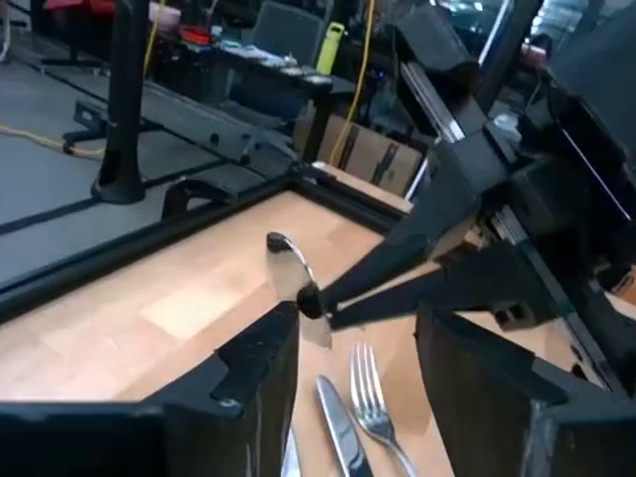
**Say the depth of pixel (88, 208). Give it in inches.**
About 76.9 inches from the camera.

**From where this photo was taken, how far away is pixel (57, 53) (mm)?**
The depth is 3845 millimetres.

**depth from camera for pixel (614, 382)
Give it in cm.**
I'd estimate 14.3 centimetres.

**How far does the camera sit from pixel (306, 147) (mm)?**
Roughly 2178 millimetres from the viewpoint.

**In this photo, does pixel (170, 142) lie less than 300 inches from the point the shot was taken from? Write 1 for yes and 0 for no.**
1

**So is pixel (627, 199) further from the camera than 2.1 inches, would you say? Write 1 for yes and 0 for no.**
1

